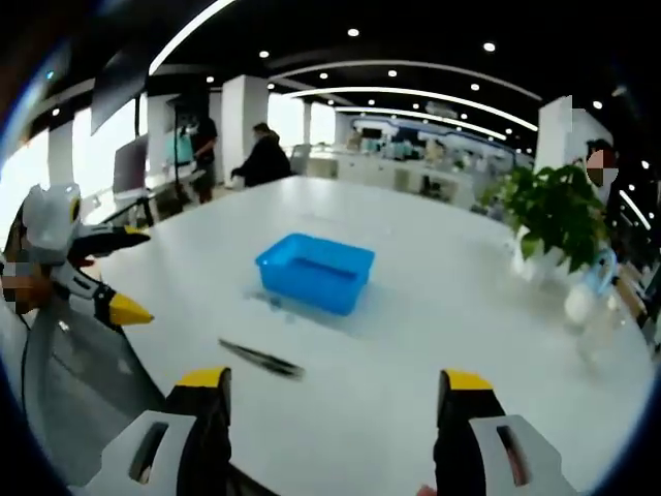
range to the surface at (277,431) (cm): 16.4
extra depth of the surface at (266,255) over the surface at (457,361) (cm): 11.8
deeper object, the surface at (242,371) vs the surface at (192,295): surface at (192,295)
the surface at (340,379) z-depth (cm): 22.5
the surface at (326,100) depth (from camera) (cm): 424.9
